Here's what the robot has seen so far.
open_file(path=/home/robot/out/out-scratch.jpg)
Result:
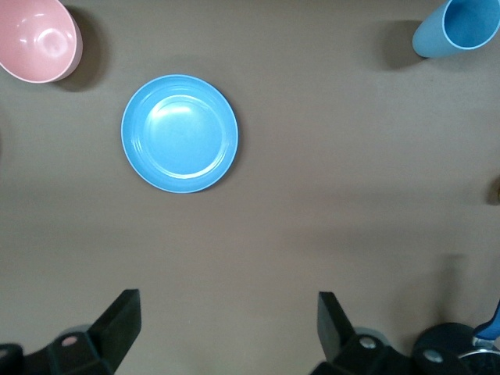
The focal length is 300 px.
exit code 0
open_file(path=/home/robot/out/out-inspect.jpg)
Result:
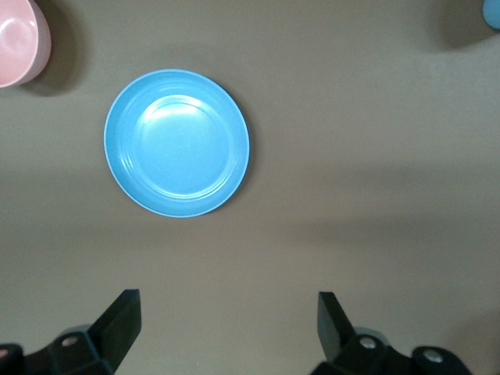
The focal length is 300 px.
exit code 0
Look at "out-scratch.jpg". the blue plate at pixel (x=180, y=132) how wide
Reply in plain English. The real-world width of the blue plate at pixel (x=180, y=132) is close to 20.1 cm.
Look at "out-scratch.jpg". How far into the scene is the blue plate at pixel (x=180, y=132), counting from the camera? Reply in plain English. From the lens, the blue plate at pixel (x=180, y=132) is about 53.2 cm away.
